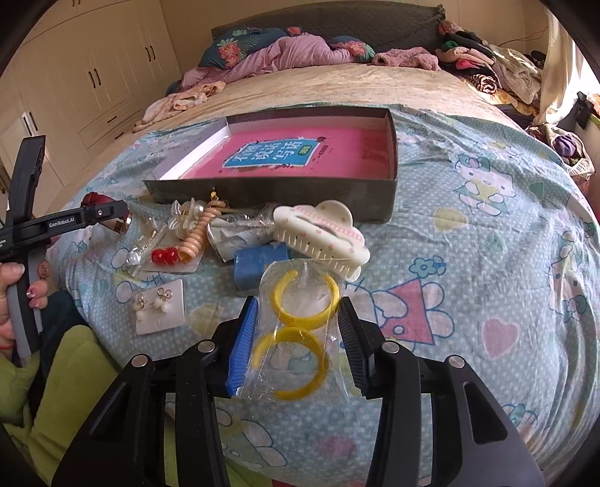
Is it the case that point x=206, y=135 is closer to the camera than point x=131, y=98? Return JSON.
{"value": true}
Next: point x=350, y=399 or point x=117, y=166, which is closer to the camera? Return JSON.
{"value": "point x=350, y=399"}
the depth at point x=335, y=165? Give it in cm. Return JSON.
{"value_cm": 24.9}
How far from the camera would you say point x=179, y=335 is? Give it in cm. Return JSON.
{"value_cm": 15.5}
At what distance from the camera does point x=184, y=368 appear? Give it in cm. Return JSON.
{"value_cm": 6.0}
